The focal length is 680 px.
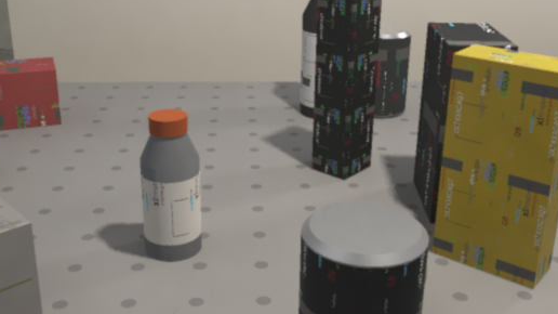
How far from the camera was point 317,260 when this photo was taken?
0.34 meters

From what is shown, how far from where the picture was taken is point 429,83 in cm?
62.4

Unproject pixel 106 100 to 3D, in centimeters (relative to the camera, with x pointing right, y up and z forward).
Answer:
(-23.7, 7.8, 93.2)

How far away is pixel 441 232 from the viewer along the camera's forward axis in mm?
558

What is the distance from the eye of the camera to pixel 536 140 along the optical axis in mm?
485

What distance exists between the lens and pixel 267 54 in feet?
3.85

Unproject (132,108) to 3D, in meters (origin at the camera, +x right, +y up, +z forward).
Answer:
(-0.194, 0.064, 0.900)

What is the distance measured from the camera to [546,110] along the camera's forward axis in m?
0.47

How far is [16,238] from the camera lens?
0.44 m

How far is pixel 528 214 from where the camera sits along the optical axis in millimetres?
507

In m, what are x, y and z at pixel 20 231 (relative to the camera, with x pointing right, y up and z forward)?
(-0.167, -0.047, 0.440)

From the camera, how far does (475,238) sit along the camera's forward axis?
541 mm

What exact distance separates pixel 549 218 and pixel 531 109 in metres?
0.09
